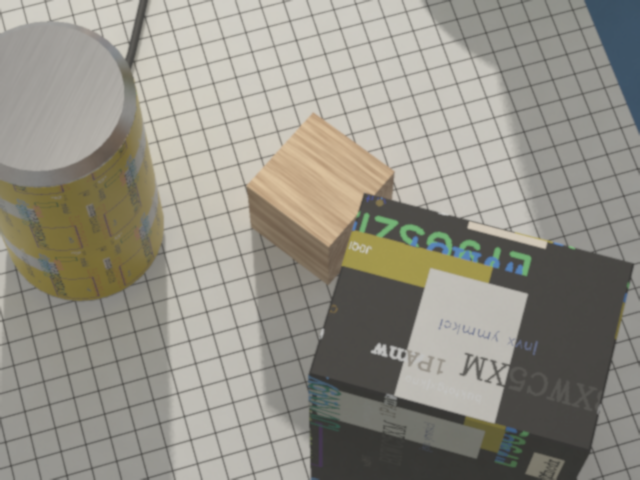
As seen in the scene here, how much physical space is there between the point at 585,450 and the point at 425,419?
0.051 m

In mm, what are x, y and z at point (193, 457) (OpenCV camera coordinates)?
(-50, 87, 676)

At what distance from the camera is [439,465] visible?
0.576 meters

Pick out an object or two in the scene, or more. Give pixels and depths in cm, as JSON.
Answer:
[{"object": "box", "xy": [461, 351], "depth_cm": 52.9}]

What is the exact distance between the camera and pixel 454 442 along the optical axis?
547mm

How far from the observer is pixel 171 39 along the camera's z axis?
0.749 meters

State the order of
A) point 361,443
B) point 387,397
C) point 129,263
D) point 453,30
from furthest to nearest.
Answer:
point 453,30, point 129,263, point 361,443, point 387,397

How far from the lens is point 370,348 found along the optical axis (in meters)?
0.529

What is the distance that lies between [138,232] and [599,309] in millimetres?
208

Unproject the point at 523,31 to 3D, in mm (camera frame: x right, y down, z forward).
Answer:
(90, -92, 751)

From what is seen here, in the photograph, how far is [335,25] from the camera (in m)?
0.752

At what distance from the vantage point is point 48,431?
680 mm

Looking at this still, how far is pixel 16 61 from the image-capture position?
0.607 m

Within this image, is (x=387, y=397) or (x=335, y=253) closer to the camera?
(x=387, y=397)

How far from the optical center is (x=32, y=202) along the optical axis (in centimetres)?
60.6

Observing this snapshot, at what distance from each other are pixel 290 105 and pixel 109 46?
0.141 metres

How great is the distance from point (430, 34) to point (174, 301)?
166mm
